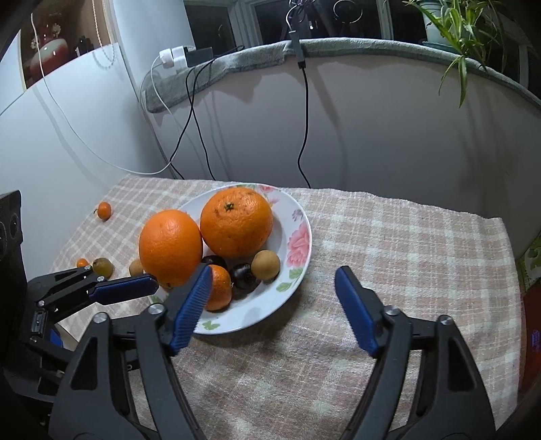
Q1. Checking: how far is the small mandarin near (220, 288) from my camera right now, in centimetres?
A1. 15.3

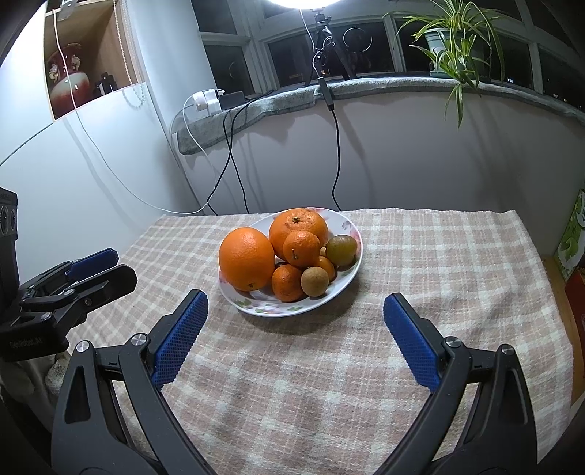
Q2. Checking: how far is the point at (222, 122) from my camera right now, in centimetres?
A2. 48.2

